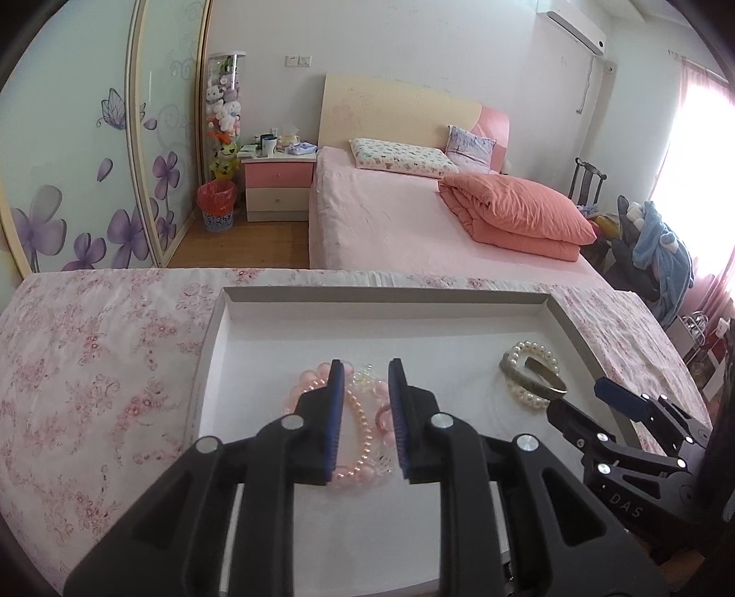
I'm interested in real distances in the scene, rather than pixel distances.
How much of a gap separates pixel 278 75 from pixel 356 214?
52.48 inches

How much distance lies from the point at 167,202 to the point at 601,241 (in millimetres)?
2974

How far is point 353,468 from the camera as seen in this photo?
0.136 m

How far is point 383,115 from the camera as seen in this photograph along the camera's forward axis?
1.647 meters

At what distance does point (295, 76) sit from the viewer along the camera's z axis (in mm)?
1408

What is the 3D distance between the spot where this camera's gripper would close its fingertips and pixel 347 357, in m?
0.078

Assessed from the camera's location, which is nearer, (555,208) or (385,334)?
(385,334)

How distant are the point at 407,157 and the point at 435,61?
90.1 centimetres

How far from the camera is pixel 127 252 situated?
36.79 inches

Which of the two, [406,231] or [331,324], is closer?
[331,324]

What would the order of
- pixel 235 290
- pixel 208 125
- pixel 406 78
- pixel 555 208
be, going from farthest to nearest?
pixel 406 78
pixel 208 125
pixel 555 208
pixel 235 290

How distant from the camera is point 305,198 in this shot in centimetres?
169.4

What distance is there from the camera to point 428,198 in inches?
51.94

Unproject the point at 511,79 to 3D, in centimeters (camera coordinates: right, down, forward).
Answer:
(117.5, -178.7, 153.6)

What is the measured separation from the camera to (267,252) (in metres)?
1.517

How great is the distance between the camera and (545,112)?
1.740m

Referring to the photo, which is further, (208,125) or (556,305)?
(208,125)

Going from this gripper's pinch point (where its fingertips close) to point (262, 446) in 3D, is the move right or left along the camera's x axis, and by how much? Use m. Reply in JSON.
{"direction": "left", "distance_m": 0.027}

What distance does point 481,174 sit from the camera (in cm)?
117.7

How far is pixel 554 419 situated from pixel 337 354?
159 millimetres

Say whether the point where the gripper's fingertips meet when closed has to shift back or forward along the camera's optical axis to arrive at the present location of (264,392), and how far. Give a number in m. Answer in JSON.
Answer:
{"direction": "forward", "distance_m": 0.043}

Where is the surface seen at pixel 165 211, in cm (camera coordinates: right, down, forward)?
(-113.7, -50.1, 124.0)

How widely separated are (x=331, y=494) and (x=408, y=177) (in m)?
1.610

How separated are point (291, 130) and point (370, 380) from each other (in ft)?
6.457

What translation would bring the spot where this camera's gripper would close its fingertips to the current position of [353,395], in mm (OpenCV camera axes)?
(-9, 28, 48)

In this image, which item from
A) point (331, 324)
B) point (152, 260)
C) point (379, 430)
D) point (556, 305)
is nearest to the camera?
point (379, 430)

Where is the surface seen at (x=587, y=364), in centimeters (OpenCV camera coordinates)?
(21.7, 6.4, 20.9)
